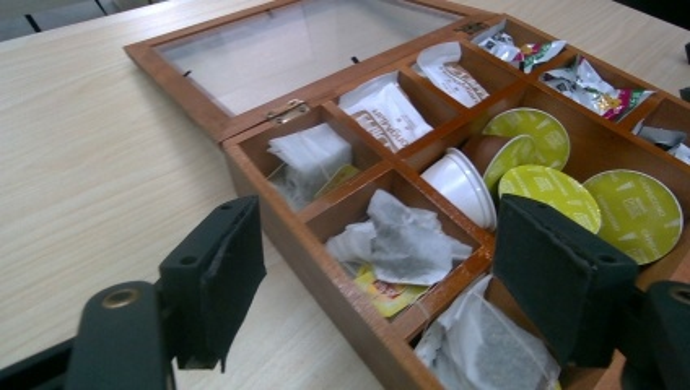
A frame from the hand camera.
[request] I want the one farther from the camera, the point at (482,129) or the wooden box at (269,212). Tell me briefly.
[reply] That's the point at (482,129).
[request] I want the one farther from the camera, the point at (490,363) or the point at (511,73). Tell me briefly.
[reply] That's the point at (511,73).
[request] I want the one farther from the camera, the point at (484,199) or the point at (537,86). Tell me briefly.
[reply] That's the point at (537,86).
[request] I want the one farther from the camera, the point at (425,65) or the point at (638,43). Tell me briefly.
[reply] That's the point at (638,43).
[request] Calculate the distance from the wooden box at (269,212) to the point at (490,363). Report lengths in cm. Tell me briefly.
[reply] ~12 centimetres
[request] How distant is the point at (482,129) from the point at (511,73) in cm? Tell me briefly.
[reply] Estimated: 5 centimetres.
